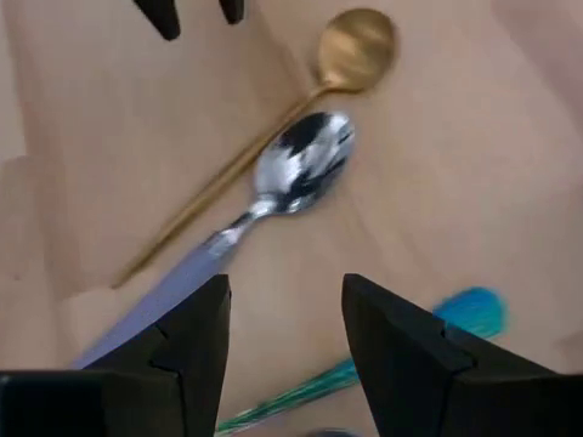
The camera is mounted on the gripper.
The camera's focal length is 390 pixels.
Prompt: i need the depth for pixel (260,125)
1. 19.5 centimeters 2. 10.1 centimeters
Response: 1

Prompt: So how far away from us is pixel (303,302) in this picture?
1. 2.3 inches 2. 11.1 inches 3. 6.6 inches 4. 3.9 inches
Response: 3

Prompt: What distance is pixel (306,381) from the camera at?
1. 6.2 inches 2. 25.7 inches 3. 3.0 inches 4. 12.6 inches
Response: 1

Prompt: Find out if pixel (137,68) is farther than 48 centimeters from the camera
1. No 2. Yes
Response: 1

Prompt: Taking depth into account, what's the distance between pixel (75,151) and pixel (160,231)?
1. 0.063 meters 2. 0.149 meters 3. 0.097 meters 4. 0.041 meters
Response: 1

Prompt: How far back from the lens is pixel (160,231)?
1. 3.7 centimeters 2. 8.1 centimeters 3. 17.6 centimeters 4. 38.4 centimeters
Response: 3

